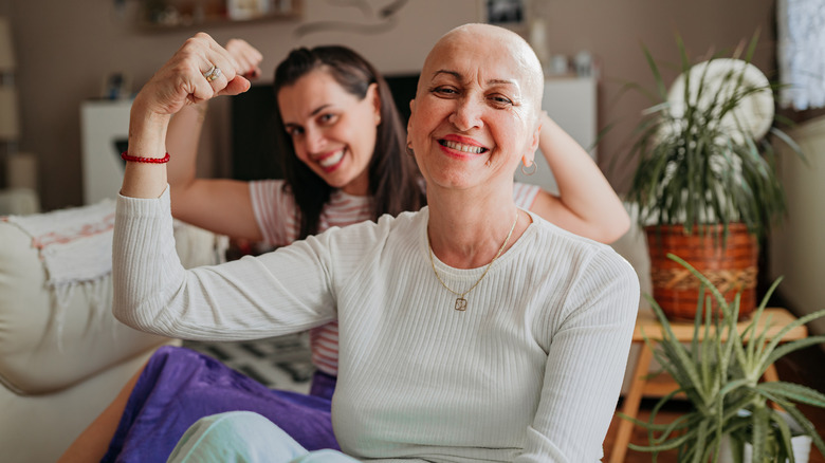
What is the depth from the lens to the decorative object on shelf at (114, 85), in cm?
569.5
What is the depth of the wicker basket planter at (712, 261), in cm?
187.3
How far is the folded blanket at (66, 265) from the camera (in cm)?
153.7
